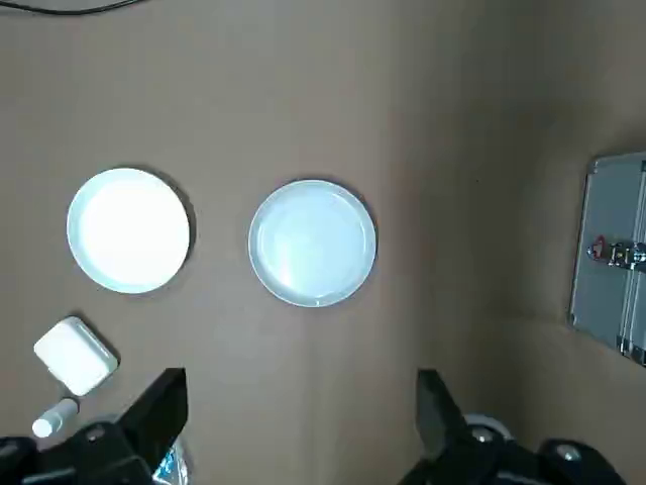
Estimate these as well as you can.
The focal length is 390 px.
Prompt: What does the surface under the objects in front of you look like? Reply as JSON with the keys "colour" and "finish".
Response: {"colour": "brownish grey", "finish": "smooth, slightly shiny"}

Prompt: Work out how far the rimmed pale gray plate seen at column 311, row 241 is from the camera's viewpoint. Reply in plain English.
Response: Looking through the camera, the rimmed pale gray plate seen at column 311, row 241 is about 0.58 m away.

Prompt: Estimate the distance from the camera to pixel column 366, row 468. Reply in plain English.
Response: The distance between the lens and pixel column 366, row 468 is 0.63 m.

Prompt: Looking at this photo, what's the depth of the flat cream-white plate seen at column 127, row 228? Reply in plain English.
Response: The camera is separated from the flat cream-white plate seen at column 127, row 228 by 0.58 m.

Prompt: Estimate depth: pixel column 165, row 441. Reply in plain English.
Response: The photo places pixel column 165, row 441 at a depth of 0.12 m.

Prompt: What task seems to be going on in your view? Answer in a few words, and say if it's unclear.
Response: Unclear; perhaps handling tabletop items

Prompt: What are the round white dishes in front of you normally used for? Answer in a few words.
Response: Holding or serving food

